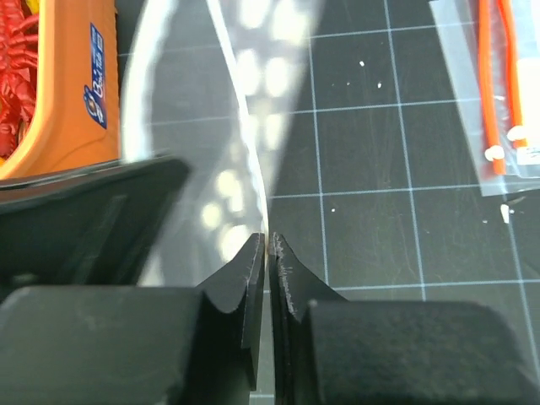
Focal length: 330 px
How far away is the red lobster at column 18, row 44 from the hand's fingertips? 43.1 centimeters.
